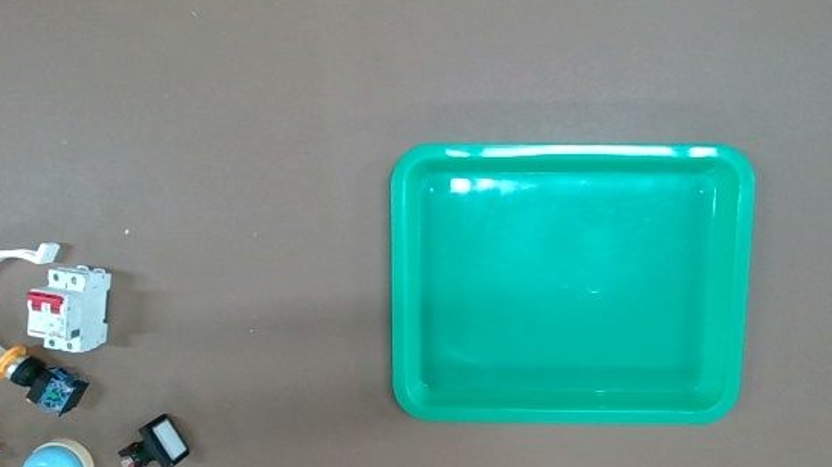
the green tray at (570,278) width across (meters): 0.331
